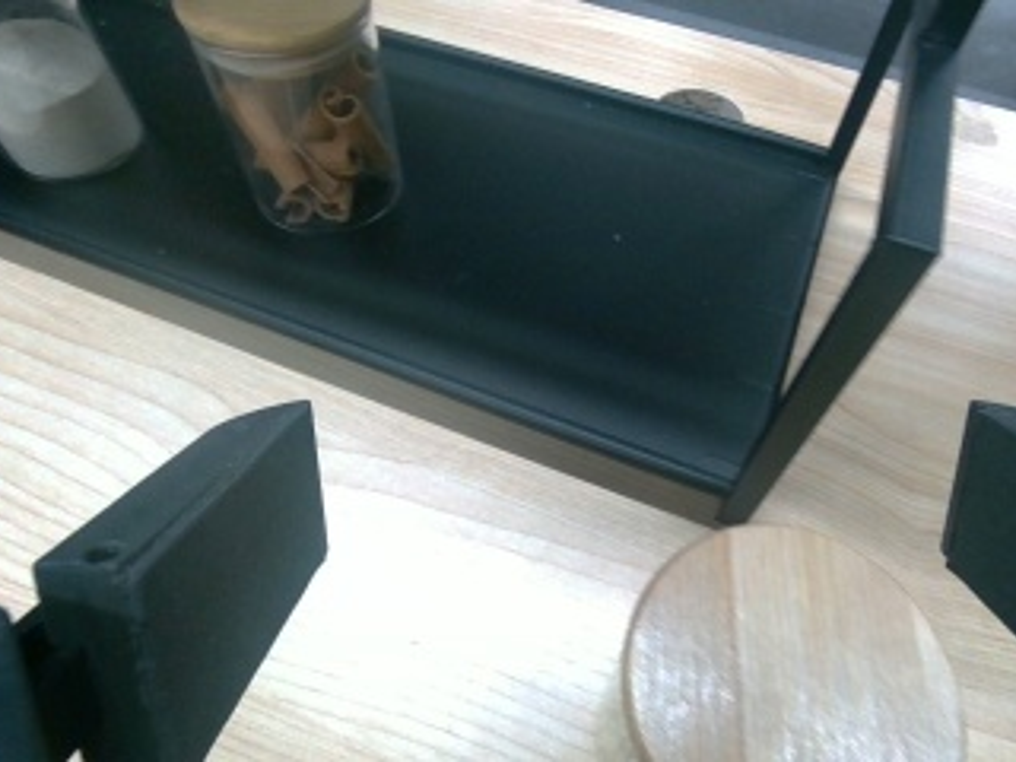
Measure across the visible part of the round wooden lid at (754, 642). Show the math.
Actual size ≈ 6.4 cm
Endpoints: (627, 642), (938, 642)
Apparent size = 938 - 627 = 311 px
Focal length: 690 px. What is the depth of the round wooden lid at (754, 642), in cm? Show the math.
Depth = focal length · actual size / apparent size = 690 · 6.4 / 311 = 14.2 cm
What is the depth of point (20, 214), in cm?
29.5
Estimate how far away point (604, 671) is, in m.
0.215
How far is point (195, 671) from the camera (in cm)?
6.6
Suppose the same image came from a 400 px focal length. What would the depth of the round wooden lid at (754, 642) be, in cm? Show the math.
Depth = focal length · actual size / apparent size = 400 · 6.4 / 311 = 8.2 cm
